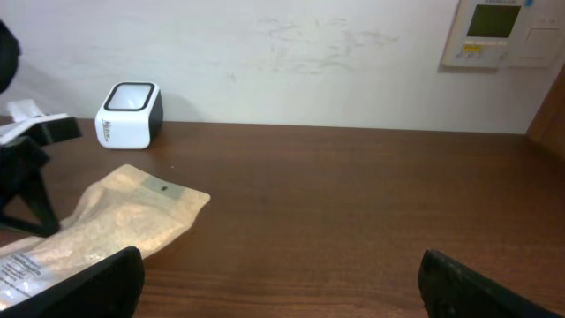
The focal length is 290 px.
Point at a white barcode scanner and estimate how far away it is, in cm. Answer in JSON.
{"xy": [128, 120], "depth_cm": 48.5}
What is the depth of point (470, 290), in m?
0.07
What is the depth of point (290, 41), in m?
0.56
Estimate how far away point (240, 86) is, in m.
0.60
